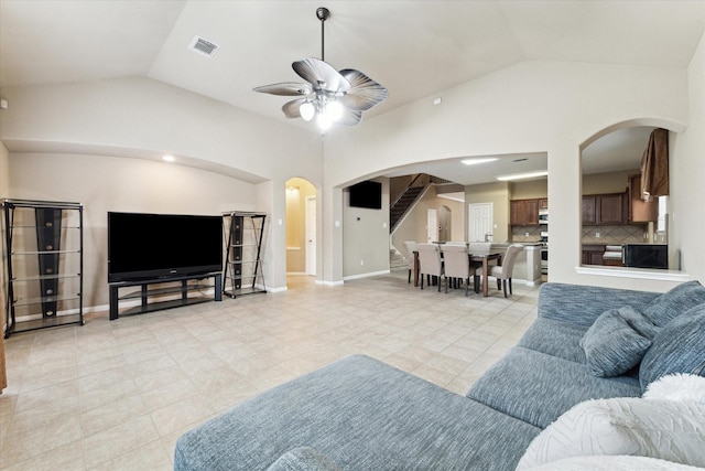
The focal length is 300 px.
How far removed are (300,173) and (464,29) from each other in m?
3.90

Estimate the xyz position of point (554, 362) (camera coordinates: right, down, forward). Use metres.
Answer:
(1.15, 0.72, 1.70)

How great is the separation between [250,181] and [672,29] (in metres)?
6.04

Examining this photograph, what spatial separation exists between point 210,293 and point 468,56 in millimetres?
5761

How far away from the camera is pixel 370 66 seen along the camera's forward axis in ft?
13.6

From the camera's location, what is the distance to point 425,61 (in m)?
4.04

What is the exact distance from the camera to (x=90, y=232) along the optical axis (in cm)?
450

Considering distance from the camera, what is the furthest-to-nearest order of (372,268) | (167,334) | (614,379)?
(372,268) > (167,334) > (614,379)

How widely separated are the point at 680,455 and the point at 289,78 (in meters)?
5.03

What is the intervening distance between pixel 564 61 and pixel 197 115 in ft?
17.4

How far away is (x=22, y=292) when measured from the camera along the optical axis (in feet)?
13.2

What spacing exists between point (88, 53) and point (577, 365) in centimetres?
528

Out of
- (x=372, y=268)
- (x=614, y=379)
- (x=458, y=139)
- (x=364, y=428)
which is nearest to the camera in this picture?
(x=364, y=428)

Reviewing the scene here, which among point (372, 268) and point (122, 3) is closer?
point (122, 3)

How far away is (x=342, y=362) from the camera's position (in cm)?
162

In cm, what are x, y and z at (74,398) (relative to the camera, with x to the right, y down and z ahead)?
(-206, 120, 221)

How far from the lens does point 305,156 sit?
641 centimetres

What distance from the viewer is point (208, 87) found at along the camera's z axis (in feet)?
15.4

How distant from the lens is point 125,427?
1.89m

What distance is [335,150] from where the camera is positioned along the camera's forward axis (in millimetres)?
6527

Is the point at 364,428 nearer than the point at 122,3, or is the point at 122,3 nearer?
the point at 364,428

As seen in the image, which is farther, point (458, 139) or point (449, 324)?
point (458, 139)

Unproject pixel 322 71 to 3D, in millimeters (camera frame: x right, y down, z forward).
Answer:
(-262, -1418, 2578)
